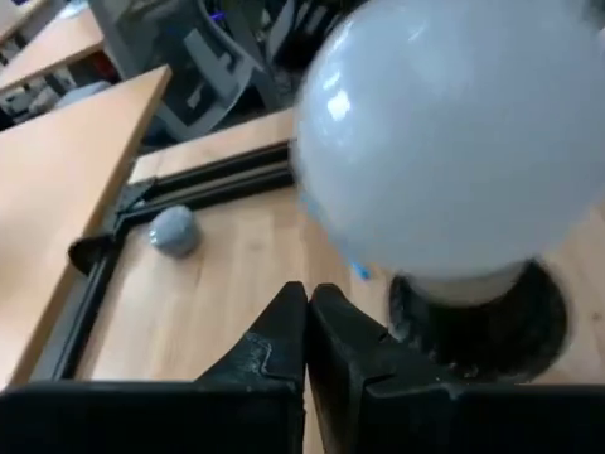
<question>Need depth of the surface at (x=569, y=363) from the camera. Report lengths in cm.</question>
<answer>approx. 29.9 centimetres</answer>
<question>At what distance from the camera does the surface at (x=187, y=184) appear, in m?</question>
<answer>approx. 0.589 metres</answer>
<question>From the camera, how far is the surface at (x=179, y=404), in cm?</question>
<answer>approx. 3.3 centimetres</answer>
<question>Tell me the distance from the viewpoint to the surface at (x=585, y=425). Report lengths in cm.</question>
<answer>approx. 3.7 centimetres</answer>
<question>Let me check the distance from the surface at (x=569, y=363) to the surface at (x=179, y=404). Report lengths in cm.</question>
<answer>approx. 34.0 centimetres</answer>
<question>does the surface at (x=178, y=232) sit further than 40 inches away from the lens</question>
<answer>no</answer>
